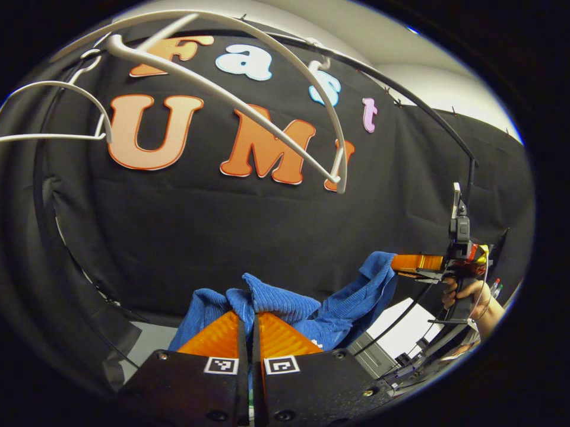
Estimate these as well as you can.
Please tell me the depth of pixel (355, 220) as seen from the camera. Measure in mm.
1082 mm.

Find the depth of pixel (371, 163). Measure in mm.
1017 mm.

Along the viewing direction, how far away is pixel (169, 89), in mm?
390 mm.

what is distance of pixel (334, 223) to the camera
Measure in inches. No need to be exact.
40 in.

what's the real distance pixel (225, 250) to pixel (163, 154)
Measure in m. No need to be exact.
0.51 m.

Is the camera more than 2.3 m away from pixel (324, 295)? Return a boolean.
False

